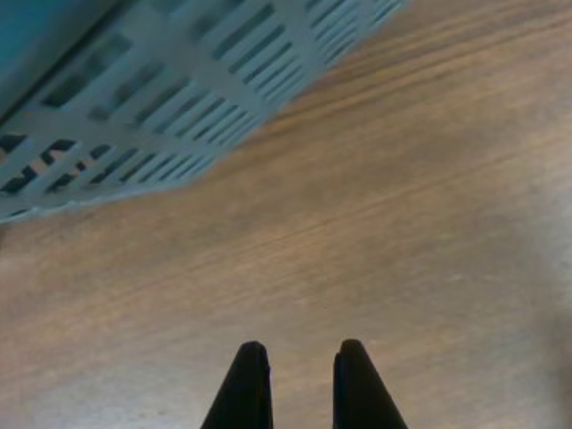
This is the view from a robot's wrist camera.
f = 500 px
Pixel <293, 219> is how far from the camera? Roughly is fine.
I'd estimate 353 mm.
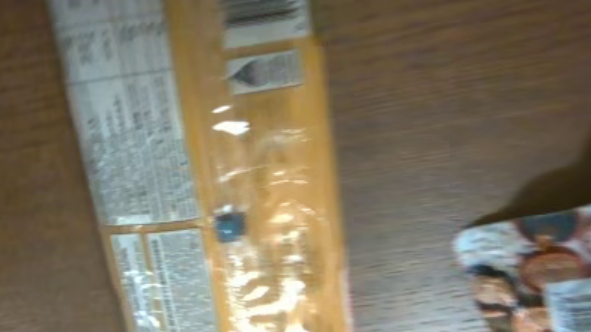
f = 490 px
Pixel <367, 164> is how far from the camera? Roughly is fine.
I'd estimate 188 mm.
